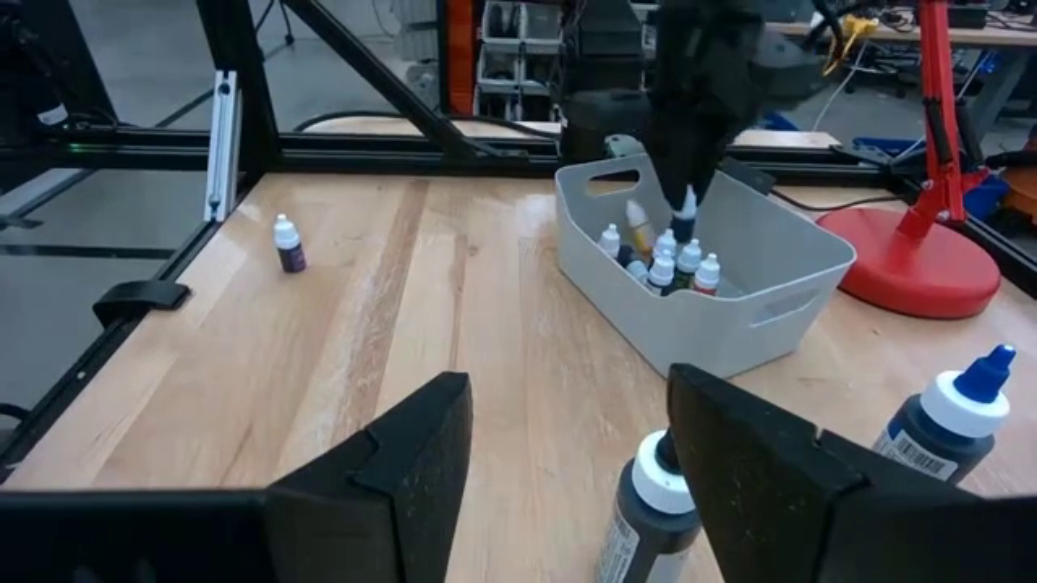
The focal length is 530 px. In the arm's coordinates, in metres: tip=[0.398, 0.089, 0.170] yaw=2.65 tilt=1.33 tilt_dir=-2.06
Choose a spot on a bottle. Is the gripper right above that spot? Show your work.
Bottle: at (650, 502)
Where the gripper would land: below the picture
Error right in the picture ~ 0.037 m
Error up in the picture ~ 0.035 m
Picture right, in the arm's axes = (cos(yaw), sin(yaw)) = (cos(2.65), sin(2.65)) = (-0.882, 0.472)
Picture up, in the arm's axes = (-sin(yaw), cos(yaw)) = (-0.472, -0.882)
Move = error right * picture right + error up * picture up = 0.037 * (-0.882, 0.472) + 0.035 * (-0.472, -0.882) = (-0.049, -0.013) m
Target = tip + move = (0.398, 0.089) + (-0.049, -0.013) = (0.349, 0.076) m
Distance to move = sqrt((-0.049)**2 + (-0.013)**2) = 0.051 m
Lined up (within 0.02 m)? 0.051 >= 0.02, so no
